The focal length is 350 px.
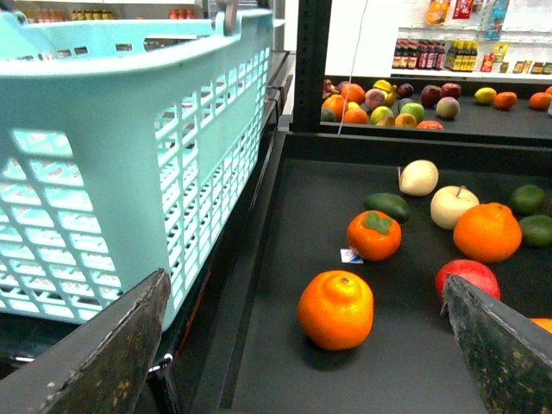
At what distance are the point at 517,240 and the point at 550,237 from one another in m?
0.105

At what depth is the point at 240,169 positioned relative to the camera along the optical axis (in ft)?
1.576

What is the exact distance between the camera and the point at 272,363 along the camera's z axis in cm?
42.3

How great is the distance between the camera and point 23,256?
0.679 feet

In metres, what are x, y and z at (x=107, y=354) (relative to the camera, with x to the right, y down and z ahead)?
(-0.034, 0.029, 0.069)

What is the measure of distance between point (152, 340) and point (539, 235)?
0.739 meters

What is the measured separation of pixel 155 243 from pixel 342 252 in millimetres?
464

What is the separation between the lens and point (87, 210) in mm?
175

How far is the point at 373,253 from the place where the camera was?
1.886ft

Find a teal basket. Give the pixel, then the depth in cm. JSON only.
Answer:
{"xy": [130, 155], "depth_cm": 16.1}

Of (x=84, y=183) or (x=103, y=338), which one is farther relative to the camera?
(x=84, y=183)

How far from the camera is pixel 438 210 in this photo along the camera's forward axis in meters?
0.674

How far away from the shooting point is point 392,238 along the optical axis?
1.890ft

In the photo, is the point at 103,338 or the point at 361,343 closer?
the point at 103,338

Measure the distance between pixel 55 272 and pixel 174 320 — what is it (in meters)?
0.091

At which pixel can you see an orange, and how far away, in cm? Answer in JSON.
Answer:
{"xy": [336, 309], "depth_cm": 40.6}

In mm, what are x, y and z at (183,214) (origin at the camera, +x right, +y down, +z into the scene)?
(-67, 3, 248)

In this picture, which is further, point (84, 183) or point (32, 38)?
point (32, 38)

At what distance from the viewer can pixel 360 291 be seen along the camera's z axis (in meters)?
0.417
